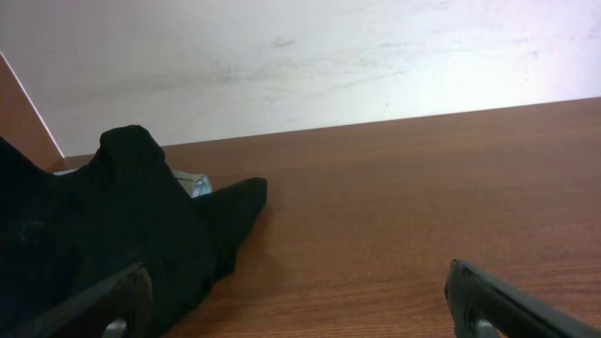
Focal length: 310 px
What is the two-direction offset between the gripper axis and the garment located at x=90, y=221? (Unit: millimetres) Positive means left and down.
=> 197, 95
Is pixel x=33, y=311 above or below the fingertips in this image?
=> below
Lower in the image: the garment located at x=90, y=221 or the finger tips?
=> the finger tips
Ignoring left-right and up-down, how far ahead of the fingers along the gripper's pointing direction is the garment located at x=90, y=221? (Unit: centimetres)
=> 16.1
